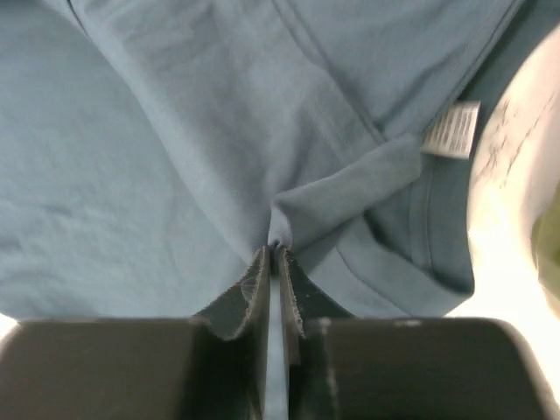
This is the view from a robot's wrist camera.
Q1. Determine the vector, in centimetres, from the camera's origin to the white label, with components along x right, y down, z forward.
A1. (9.4, -4.4, 18.5)

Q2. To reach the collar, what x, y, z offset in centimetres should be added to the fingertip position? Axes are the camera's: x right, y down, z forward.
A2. (8.2, 1.1, 5.6)

